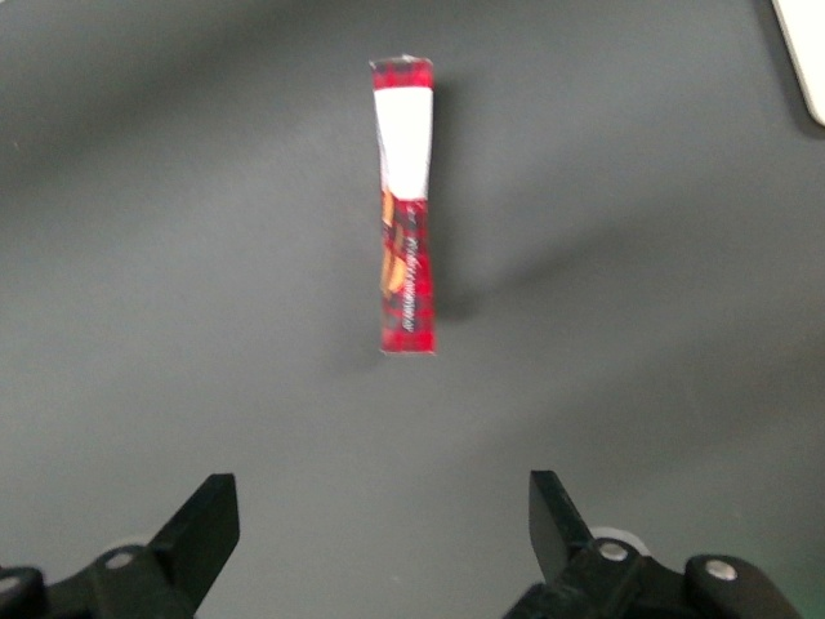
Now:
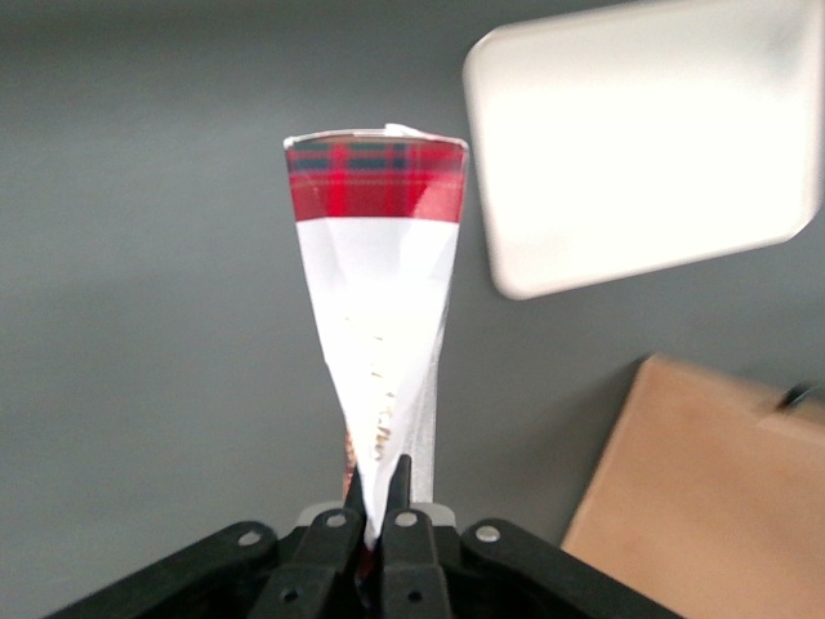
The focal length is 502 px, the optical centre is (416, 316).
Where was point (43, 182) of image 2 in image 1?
[301, 177]
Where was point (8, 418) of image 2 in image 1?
[324, 426]
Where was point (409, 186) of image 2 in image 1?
moved
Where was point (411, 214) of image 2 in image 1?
moved
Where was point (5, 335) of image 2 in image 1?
[303, 345]
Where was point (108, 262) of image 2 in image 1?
[377, 240]
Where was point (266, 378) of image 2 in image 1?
[562, 318]
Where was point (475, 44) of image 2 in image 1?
out of view
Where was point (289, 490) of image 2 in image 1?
[611, 437]
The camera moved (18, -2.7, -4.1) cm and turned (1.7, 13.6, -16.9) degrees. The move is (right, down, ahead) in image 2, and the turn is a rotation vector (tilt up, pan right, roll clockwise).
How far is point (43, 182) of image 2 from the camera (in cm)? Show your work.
Match in image 1: (301, 177)
Lens distortion: small
Corrected for the turn = (301, 177) rotated by (-1.7, -13.6, 16.9) degrees = (218, 135)
Shift in x = 218 - 43 = 175 px
Pixels from centre = 218 - 416 = -198 px
Depth = (focal length * move right - pixels from centre * move ahead) / shift = (502 * 18 - (-198) * (-4.1)) / 175 = (9036 - 811.8) / 175 = 8224.2 / 175 = 47.0 cm
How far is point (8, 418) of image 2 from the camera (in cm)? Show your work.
Match in image 1: (324, 426)
Lens distortion: small
Corrected for the turn = (324, 426) rotated by (-1.7, -13.6, 16.9) degrees = (159, 399)
Shift in x = 159 - 8 = 151 px
Pixels from centre = 159 - 416 = -257 px
Depth = (focal length * move right - pixels from centre * move ahead) / shift = (502 * 18 - (-257) * (-4.1)) / 151 = (9036 - 1053.7) / 151 = 7982.3 / 151 = 52.9 cm
